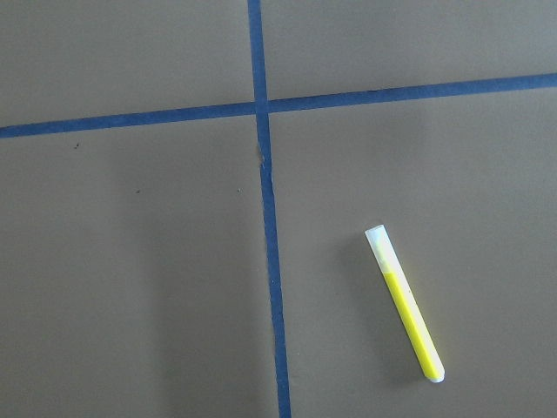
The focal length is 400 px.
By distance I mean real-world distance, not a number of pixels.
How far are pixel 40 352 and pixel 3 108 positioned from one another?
0.706 ft

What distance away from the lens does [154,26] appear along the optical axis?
32.7 centimetres

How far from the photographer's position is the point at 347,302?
1.088ft

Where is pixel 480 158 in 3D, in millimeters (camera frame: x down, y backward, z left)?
(-38, -315, -158)

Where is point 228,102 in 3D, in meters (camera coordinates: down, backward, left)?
(-0.086, -0.327, 0.042)

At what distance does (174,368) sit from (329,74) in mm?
279

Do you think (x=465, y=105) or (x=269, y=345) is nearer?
(x=465, y=105)

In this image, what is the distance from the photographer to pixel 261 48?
322mm

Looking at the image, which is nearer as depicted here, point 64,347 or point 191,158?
point 191,158

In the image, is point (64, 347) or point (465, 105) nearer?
point (465, 105)

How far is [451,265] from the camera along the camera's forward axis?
323 mm

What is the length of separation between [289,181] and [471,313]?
182 millimetres

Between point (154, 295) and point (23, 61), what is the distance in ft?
0.744

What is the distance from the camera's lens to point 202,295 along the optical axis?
1.119 feet

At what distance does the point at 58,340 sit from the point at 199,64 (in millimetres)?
269

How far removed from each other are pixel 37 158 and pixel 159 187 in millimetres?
109

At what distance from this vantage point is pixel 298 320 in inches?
13.23

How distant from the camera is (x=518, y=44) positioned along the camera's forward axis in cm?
30.7

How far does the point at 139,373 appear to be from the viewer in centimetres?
35.0

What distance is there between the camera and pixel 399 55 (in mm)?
314

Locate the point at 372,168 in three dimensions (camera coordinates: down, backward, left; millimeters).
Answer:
(-31, -322, -75)
